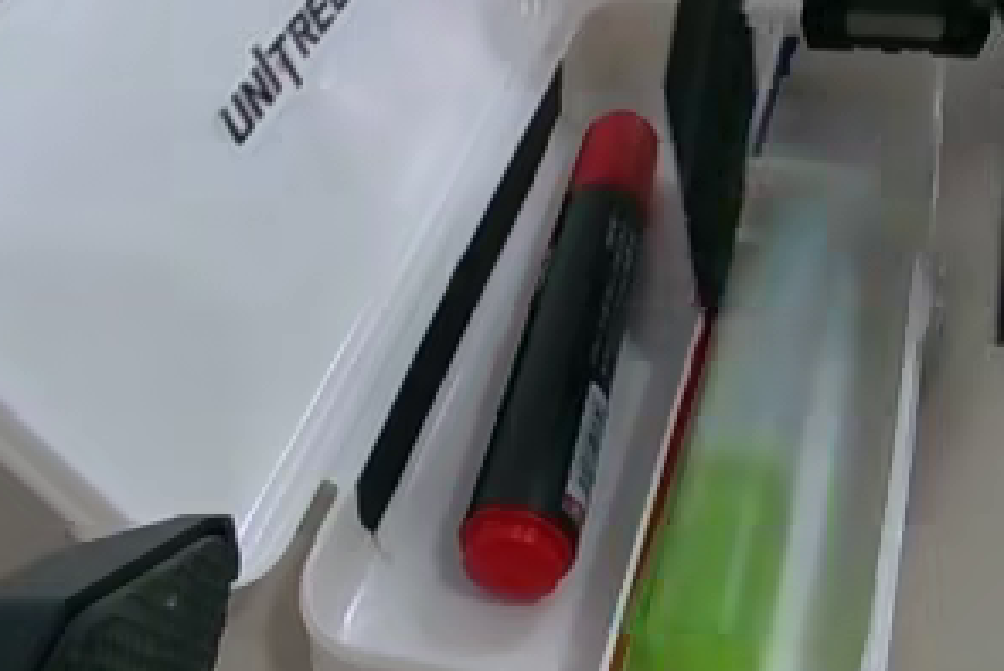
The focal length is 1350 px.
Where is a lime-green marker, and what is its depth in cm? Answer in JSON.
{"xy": [757, 502], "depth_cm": 22.7}
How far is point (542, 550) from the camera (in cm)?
21.7
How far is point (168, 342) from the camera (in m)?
0.209
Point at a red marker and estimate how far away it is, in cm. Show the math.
Pixel: (563, 352)
Opposite edges: (521, 343), (612, 371)
Apparent span = sqrt((612 - 521)**2 + (371 - 343)**2) = 95 px
Physical span ~ 1.7 cm
Distance from the camera = focal length * physical span / apparent span = 1350 * 1.7 / 95 = 24.2 cm
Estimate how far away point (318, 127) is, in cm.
25.1
